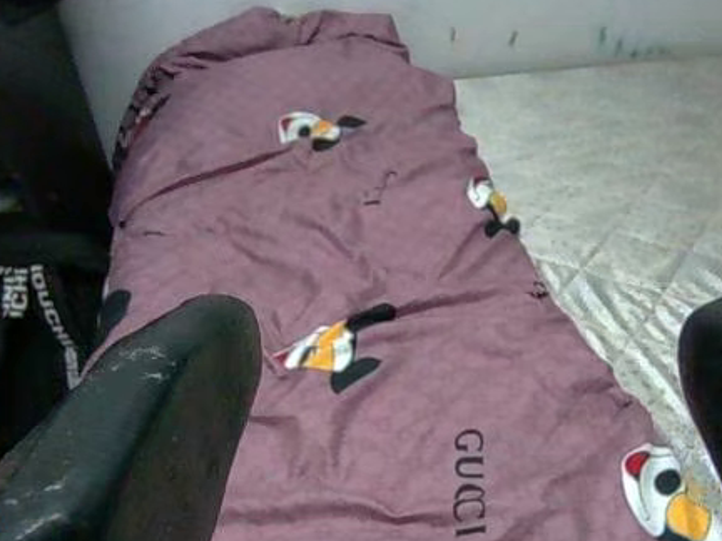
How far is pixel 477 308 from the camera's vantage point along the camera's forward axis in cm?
65.5

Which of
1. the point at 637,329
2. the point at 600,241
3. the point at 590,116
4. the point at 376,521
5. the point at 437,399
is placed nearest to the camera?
the point at 376,521

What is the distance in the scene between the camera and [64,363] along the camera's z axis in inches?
38.63

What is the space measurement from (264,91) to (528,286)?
1.841 ft

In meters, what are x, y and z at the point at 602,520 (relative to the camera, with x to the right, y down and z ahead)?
(0.168, 0.174, 0.454)

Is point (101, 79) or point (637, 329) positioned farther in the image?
point (101, 79)

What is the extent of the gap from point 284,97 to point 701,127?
650 mm

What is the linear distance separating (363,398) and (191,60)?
2.508 ft

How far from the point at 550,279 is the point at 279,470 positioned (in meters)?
0.369

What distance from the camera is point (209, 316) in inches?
3.57

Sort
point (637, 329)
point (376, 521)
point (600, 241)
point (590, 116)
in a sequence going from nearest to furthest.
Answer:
point (376, 521), point (637, 329), point (600, 241), point (590, 116)

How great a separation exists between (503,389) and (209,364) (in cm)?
49.9

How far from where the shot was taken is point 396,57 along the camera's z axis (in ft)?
3.700

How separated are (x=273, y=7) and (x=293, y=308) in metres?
0.706

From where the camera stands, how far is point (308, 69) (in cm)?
109.5

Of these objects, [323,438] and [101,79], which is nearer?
[323,438]

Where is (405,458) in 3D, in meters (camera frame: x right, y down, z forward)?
(0.034, 0.144, 0.516)

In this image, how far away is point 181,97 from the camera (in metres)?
1.057

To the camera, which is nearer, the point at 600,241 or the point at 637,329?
the point at 637,329

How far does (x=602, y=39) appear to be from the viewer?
1290 mm

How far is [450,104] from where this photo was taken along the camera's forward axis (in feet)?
3.507

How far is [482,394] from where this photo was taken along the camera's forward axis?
554 mm

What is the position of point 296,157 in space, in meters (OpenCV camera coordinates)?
(-0.086, -0.154, 0.949)
